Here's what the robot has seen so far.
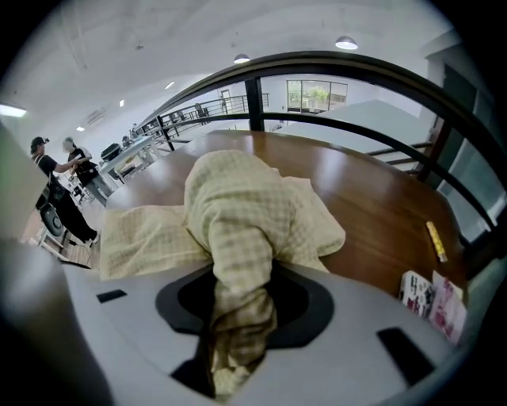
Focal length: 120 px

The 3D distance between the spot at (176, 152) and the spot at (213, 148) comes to 18.4cm.
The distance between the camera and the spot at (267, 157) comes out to 28.6cm.
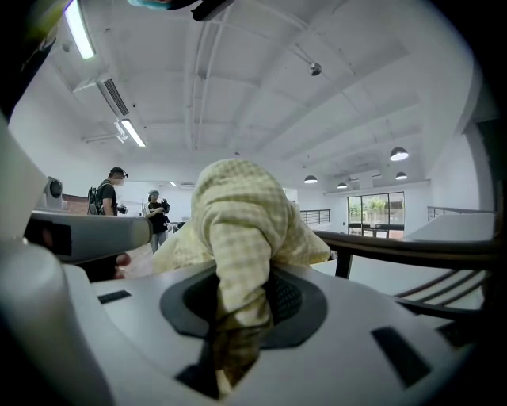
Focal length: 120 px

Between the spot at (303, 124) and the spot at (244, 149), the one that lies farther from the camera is the spot at (244, 149).
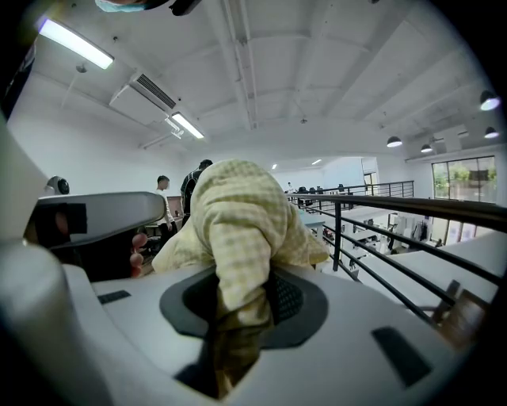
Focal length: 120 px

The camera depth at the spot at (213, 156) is 384.8cm.
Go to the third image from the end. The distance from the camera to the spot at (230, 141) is 40.4cm.
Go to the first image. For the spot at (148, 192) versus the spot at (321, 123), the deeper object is the spot at (321, 123).
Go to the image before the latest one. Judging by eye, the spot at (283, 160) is 506.8cm from the camera.
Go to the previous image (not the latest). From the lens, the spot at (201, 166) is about 399.5cm away.
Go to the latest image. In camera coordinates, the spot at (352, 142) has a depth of 321.1cm.
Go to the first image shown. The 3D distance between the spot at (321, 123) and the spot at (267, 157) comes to 29.0cm.
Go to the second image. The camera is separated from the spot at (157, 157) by 333.7cm.
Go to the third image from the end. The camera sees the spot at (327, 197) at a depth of 17.9cm.
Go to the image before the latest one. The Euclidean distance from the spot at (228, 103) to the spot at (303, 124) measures 216.0cm.
